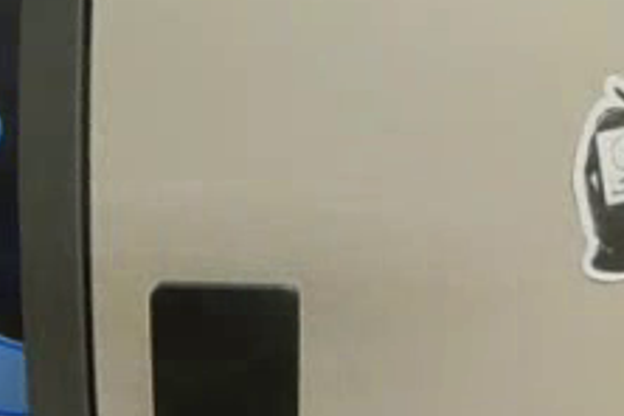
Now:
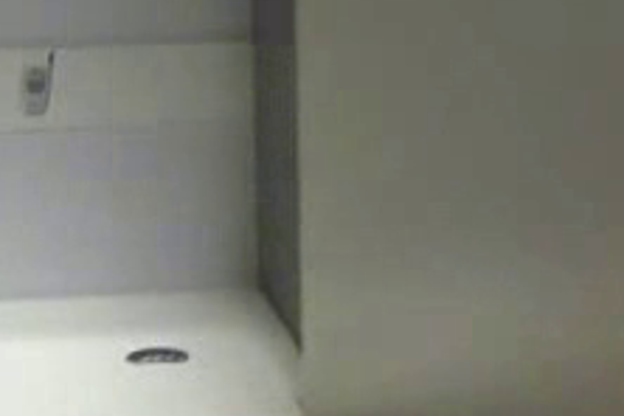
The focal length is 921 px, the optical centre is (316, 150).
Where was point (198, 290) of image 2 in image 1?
out of view
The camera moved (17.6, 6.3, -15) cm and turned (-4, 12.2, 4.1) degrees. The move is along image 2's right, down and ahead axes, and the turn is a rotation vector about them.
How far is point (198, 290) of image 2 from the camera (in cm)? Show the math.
In image 1: out of view, so can't triangulate
Estimated depth: about 75.2 cm
